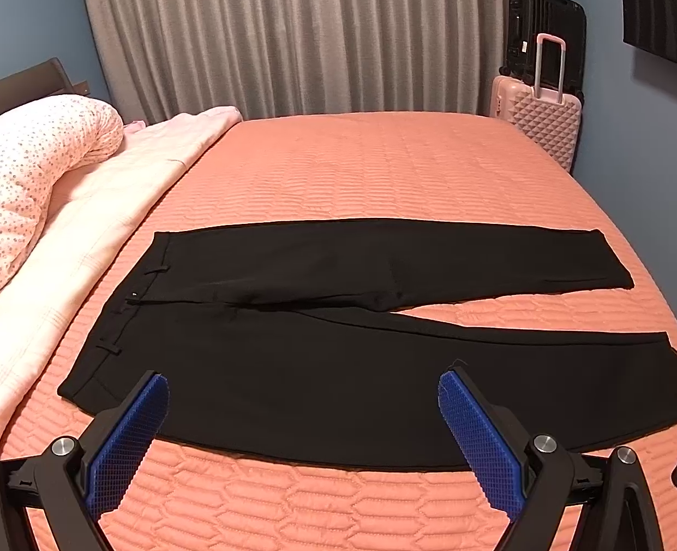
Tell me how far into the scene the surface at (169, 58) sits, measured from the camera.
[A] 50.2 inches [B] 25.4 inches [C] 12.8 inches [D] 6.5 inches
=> [A] 50.2 inches
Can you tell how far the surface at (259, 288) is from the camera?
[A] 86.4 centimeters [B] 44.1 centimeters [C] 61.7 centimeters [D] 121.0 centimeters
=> [B] 44.1 centimeters
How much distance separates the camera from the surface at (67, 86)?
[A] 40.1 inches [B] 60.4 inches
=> [A] 40.1 inches
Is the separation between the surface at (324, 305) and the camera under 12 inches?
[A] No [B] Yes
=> [A] No
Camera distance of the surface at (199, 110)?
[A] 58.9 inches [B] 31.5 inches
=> [A] 58.9 inches
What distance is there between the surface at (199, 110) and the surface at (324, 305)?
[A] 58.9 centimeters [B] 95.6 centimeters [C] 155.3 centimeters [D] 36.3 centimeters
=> [C] 155.3 centimeters
